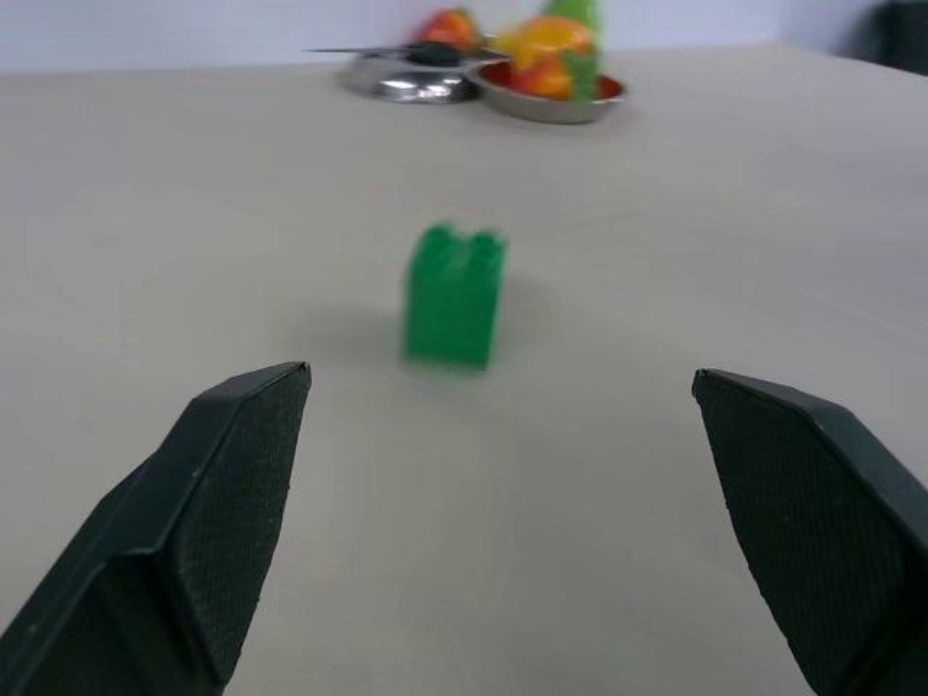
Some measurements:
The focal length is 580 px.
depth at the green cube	19.7 cm
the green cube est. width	3.2 cm
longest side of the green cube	4.7 cm
